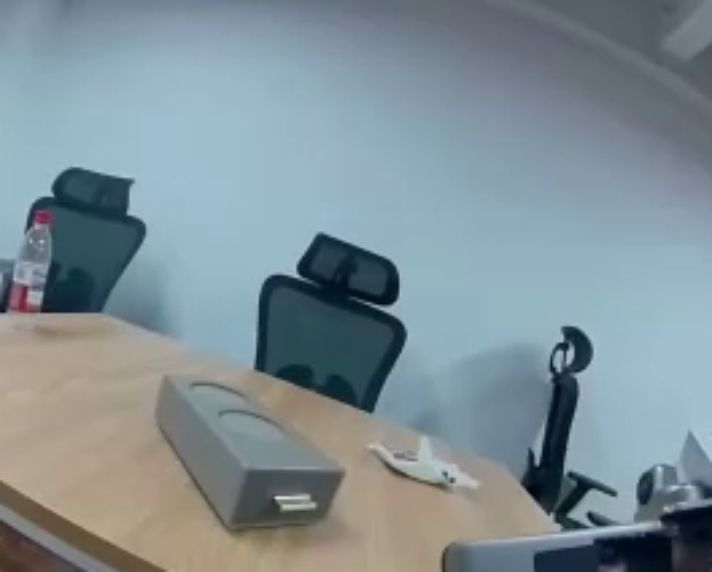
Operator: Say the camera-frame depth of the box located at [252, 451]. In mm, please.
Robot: ~328 mm
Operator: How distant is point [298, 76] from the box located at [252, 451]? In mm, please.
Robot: ~1956 mm
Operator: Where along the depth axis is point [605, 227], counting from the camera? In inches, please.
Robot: ~72.1 in
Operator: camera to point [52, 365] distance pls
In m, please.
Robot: ~0.511 m
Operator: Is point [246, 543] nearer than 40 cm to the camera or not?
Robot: Yes
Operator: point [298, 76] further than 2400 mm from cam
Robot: No
